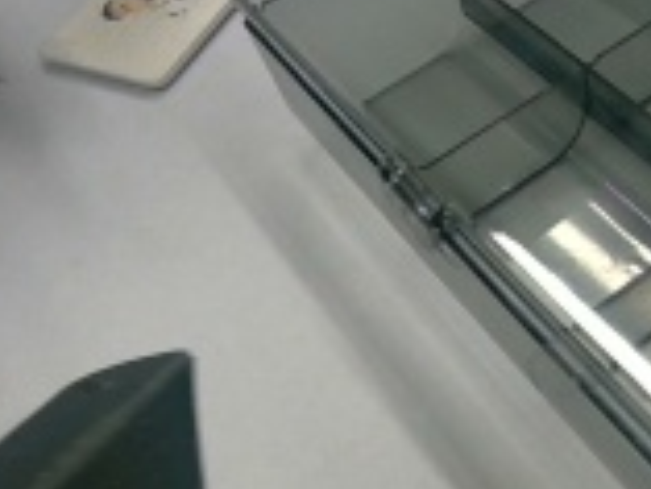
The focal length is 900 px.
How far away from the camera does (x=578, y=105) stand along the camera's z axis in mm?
238

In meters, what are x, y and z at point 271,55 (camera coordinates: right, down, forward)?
(-0.012, -0.046, 0.232)

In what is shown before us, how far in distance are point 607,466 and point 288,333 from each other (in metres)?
0.090

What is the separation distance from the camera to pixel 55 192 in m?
0.299

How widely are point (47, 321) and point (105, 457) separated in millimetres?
198

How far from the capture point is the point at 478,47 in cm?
27.7

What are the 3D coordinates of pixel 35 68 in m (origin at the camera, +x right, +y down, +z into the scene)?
(-0.097, -0.060, 0.344)

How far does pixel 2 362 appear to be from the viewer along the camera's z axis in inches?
10.33

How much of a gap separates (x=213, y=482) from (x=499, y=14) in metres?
0.145

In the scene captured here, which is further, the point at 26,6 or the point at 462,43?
the point at 26,6

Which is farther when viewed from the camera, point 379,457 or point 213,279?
point 213,279

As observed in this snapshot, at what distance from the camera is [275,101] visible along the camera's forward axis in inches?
11.52

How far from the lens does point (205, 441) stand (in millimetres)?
224

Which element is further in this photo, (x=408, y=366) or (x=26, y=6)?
(x=26, y=6)

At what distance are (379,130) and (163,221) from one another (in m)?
0.098

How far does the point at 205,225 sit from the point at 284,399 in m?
0.067

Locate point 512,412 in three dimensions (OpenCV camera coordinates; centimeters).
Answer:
(4.2, 3.8, 20.0)

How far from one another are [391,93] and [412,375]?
9.8 cm

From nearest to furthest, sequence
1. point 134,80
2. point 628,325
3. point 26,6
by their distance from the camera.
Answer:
1. point 628,325
2. point 134,80
3. point 26,6

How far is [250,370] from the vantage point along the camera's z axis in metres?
0.232

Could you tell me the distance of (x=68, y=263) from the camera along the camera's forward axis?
0.911 ft

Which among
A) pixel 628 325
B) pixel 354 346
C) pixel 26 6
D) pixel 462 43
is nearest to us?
pixel 628 325

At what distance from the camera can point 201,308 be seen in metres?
0.250
